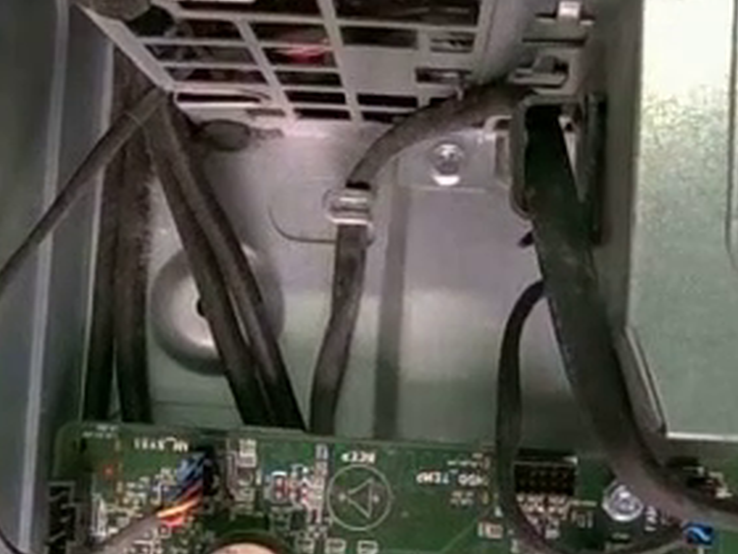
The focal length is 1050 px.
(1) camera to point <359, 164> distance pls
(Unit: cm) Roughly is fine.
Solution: 21 cm.
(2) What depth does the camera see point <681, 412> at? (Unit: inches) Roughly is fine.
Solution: 5 in.
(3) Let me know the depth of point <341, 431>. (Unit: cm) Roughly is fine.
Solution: 22 cm.
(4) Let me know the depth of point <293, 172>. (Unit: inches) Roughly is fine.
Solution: 9 in.
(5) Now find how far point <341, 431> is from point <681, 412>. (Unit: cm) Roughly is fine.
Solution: 11 cm.
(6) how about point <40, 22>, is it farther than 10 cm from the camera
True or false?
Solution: True.
